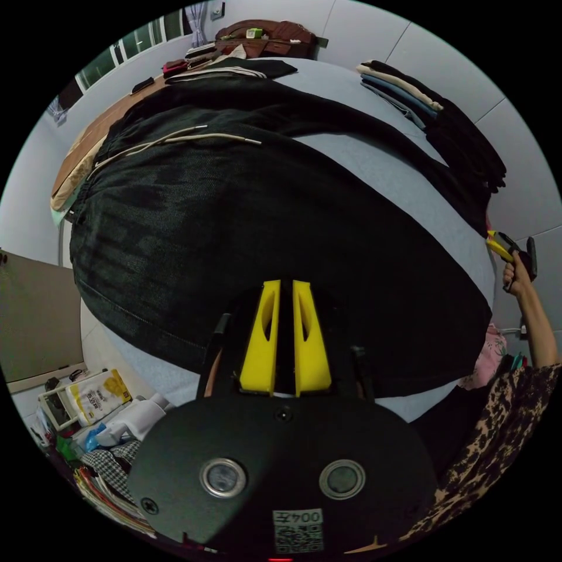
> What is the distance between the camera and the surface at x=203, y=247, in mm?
About 171 millimeters
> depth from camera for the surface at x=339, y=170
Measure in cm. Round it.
About 18 centimeters
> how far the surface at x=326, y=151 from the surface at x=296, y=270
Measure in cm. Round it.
About 20 centimeters
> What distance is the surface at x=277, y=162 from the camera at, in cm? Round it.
About 18 centimeters
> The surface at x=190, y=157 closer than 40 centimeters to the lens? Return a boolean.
True
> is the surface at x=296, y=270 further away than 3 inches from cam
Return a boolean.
True
